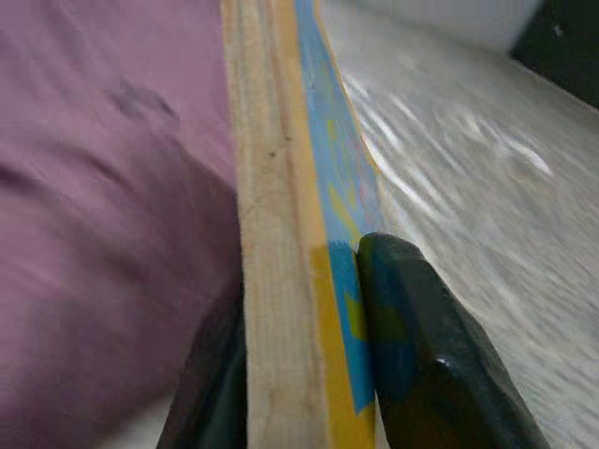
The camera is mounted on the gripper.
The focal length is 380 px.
<question>Is the point at (172,43) set back farther from the camera than the point at (258,304)? (Y/N)</question>
<answer>Y</answer>
<question>Is the point at (15,297) set back farther from the camera than the point at (446,129)? (Y/N)</question>
<answer>N</answer>
<question>Is the point at (285,138) set back farther from the camera than the point at (410,216)? (Y/N)</question>
<answer>N</answer>
<question>How far is the point at (52,38) from where the picture was taken?</question>
<answer>Close to 13.3 in.</answer>
